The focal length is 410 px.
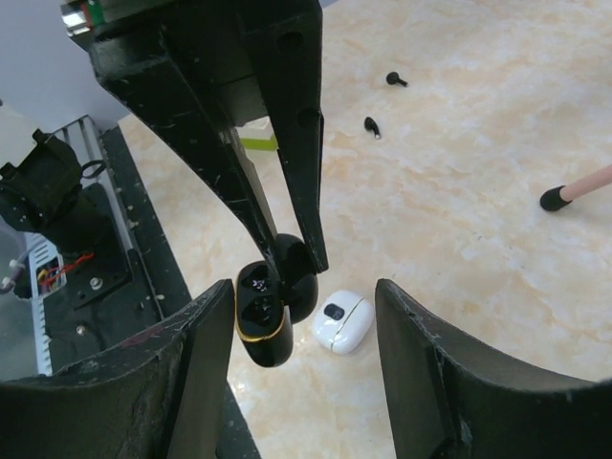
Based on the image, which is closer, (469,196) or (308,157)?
(308,157)

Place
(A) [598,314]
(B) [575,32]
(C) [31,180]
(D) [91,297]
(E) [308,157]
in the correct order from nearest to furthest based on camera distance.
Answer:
(E) [308,157]
(A) [598,314]
(C) [31,180]
(D) [91,297]
(B) [575,32]

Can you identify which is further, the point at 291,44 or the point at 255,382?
the point at 255,382

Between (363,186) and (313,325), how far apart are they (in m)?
0.18

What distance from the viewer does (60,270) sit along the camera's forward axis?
1.639ft

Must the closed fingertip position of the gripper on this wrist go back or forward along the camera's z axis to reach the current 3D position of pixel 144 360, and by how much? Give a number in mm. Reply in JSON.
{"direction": "back", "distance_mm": 70}

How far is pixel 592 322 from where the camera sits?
0.31 metres

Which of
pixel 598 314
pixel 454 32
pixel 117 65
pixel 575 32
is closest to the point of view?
pixel 117 65

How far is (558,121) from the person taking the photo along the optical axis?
1.452 feet

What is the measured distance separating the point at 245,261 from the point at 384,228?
0.15 m

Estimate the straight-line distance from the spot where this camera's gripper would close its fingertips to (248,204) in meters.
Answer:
0.04

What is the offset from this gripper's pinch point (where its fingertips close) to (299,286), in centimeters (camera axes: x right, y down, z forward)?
(-0.3, 0.3, 3.1)

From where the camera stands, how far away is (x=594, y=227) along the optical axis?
1.178ft

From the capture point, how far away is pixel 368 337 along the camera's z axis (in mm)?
355

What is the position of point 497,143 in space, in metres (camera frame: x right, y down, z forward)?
(0.210, -0.094, 0.446)

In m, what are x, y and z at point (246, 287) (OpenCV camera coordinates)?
(-0.028, 0.027, 0.196)

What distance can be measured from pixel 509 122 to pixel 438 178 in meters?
0.11

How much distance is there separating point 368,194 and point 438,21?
0.35m

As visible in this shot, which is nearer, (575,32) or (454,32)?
(575,32)

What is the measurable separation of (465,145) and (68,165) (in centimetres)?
42.8

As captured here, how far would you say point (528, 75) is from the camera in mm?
499

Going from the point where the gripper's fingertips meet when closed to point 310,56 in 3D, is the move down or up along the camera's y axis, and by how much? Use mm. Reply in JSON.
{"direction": "up", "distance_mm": 72}

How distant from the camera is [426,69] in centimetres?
55.7

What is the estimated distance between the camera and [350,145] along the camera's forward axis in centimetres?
50.5

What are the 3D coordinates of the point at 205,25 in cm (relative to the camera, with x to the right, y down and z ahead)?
(-2.8, -5.8, 11.7)

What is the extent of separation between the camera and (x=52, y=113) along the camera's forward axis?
69.8cm

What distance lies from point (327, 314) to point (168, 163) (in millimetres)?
349
